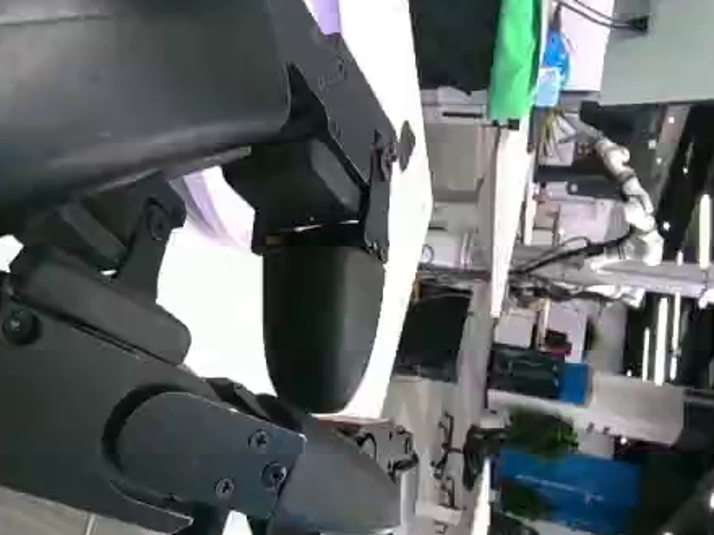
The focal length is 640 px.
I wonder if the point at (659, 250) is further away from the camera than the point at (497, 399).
no
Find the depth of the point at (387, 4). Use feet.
2.0 feet
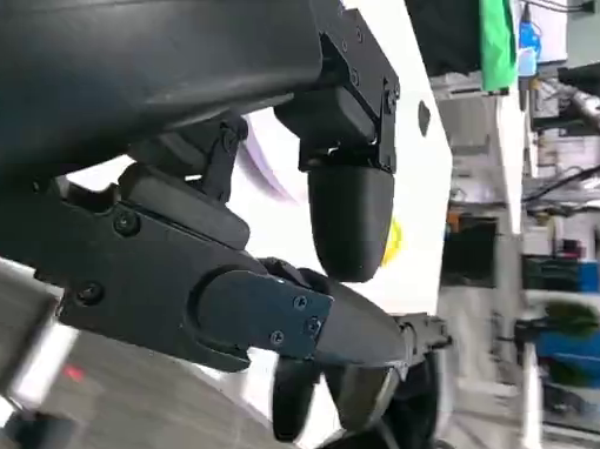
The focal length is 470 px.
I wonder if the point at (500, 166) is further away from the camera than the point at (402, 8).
yes
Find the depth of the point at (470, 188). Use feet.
7.8 feet
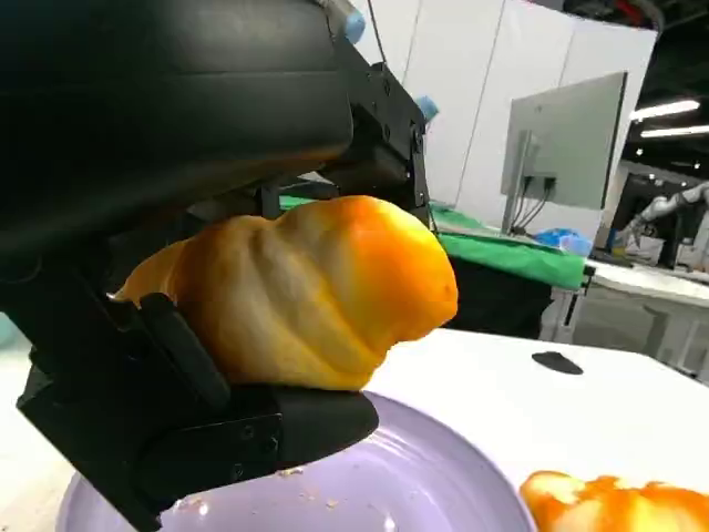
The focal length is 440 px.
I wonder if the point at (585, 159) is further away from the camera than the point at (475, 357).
yes
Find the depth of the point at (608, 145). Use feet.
3.7 feet
